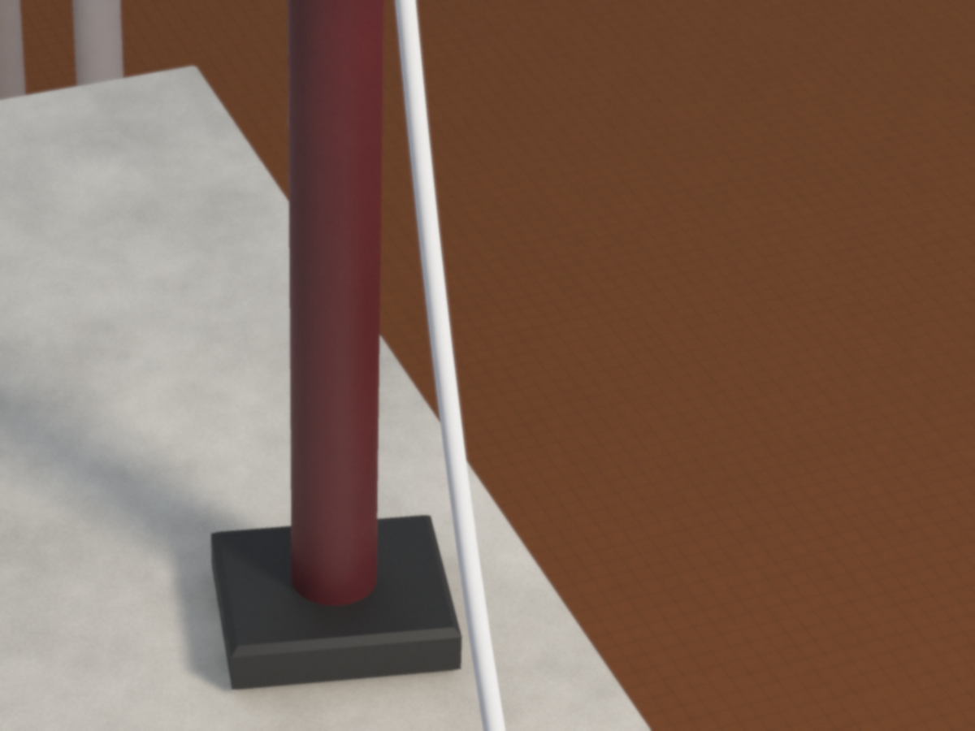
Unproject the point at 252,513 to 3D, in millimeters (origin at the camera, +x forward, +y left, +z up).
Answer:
(904, 67, -42)

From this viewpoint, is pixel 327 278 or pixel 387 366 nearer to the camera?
pixel 327 278

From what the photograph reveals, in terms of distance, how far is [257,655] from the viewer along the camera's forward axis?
0.833m

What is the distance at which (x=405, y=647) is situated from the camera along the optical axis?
84.0 cm

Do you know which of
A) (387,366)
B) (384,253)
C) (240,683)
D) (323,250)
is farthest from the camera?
(384,253)

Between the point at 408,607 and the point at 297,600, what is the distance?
0.030 meters

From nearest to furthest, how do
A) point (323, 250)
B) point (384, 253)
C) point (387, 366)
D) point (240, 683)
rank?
point (323, 250), point (240, 683), point (387, 366), point (384, 253)

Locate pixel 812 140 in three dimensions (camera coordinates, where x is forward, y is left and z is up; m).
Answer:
(2.545, -0.259, 0.180)

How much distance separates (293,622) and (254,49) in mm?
1831

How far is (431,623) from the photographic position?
0.843m

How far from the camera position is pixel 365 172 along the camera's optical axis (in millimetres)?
774

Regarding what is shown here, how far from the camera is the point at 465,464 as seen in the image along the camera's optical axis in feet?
2.023

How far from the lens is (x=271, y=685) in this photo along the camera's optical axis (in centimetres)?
84.0

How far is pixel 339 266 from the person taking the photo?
2.578ft

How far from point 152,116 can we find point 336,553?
290 millimetres

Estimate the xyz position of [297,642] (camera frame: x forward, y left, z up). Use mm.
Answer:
(835, 50, -72)

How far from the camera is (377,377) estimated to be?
2.675 feet

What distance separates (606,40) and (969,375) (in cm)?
53.7

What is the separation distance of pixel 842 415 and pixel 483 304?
283 mm

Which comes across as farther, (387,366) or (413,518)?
(387,366)

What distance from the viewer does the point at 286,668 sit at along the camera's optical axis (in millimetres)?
837

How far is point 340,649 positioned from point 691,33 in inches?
74.45

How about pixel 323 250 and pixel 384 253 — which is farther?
pixel 384 253
